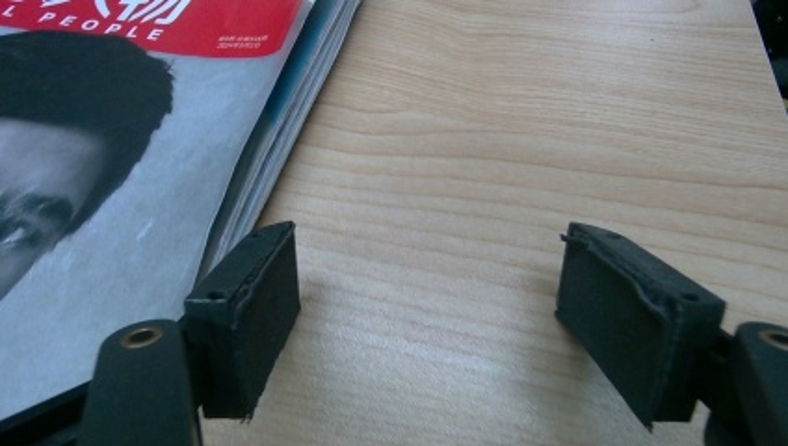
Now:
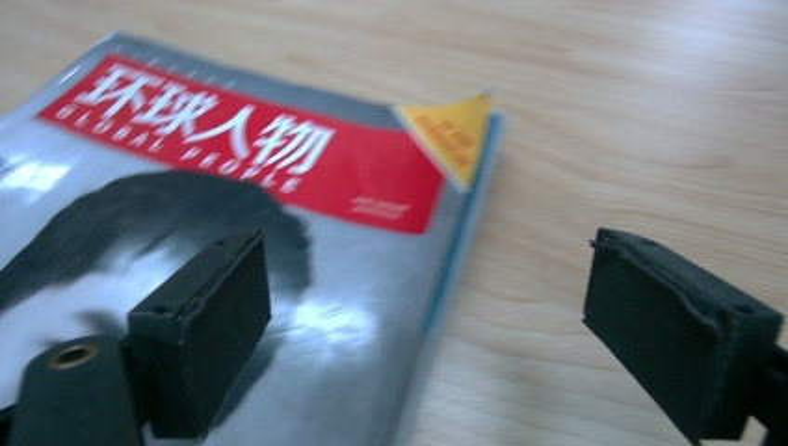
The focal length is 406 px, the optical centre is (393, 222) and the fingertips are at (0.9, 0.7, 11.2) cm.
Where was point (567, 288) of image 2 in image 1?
[430, 99]
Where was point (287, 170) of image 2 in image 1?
[152, 22]
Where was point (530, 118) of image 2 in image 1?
out of view
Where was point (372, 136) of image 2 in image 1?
out of view
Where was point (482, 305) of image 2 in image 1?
[343, 119]
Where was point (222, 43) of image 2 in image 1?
out of view
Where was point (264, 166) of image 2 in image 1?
[129, 21]
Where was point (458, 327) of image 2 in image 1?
[317, 138]
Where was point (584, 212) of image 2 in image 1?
[452, 38]
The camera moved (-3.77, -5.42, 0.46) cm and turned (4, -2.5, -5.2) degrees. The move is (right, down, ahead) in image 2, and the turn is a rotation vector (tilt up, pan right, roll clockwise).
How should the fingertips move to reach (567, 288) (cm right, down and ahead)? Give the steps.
Same point in image 1: (430, 99)
Lens distortion: small
With the camera's turn undone = (430, 99) rotated by (-4, 2.5, 5.2) degrees = (457, 133)
Parallax in y = 133 - 288 = -155 px
Pixels from centre = 133 - 222 = -89 px
Depth = (focal length × move down - pixels from centre × move ahead) / parallax = (406 × (-5.42) - (-89) × 0.46) / (-155) = (-2200.52 - (-40.94)) / (-155) = -2159.58 / (-155) = 13.9 cm
Right of the camera = (x - centre x) × depth / focal length = (567 - 393) × 13.9 / 406 = 6.0 cm
Down from the camera = (y - centre y) × depth / focal length = (288 - 222) × 13.9 / 406 = 2.3 cm
From the fingertips = (right, down, depth) - fingertips = (6.0, 2.3, 13.9) - (0.9, 0.7, 11.2) = (5.1, 1.6, 2.7) cm
Between the fingers? no
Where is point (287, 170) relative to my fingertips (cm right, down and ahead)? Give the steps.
Same point in image 1: (152, 22)
Lens distortion: small
With the camera's turn undone = (152, 22) rotated by (-4, 2.5, 5.2) degrees = (199, 41)
Parallax in y = 41 - 170 = -129 px
Pixels from centre = 41 - 222 = -181 px
Depth = (focal length × move down - pixels from centre × move ahead) / parallax = (406 × (-5.42) - (-181) × 0.46) / (-129) = (-2200.52 - (-83.26)) / (-129) = -2117.26 / (-129) = 16.4 cm
Right of the camera = (x - centre x) × depth / focal length = (287 - 393) × 16.4 / 406 = -4.3 cm
Down from the camera = (y - centre y) × depth / focal length = (170 - 222) × 16.4 / 406 = -2.1 cm
From the fingertips = (right, down, depth) - fingertips = (-4.3, -2.1, 16.4) - (0.9, 0.7, 11.2) = (-5.2, -2.8, 5.2) cm
Between the fingers? no
